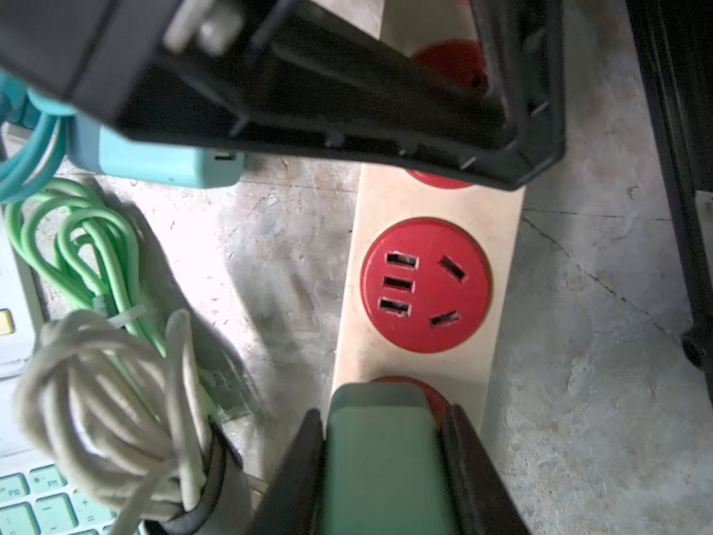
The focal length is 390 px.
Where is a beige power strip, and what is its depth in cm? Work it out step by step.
Position in the image: (377, 205)
Endpoints: (346, 279), (502, 307)
Size in the image = sqrt((502 - 346)^2 + (307 - 279)^2) = 158 px
Physical size: about 4.5 cm
Depth = focal length * physical size / size in the image = 390 * 4.5 / 158 = 11.1 cm
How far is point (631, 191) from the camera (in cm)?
13.4
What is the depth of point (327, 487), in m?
0.075
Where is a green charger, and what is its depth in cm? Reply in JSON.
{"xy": [383, 472], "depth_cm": 7.7}
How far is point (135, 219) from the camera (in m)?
0.143
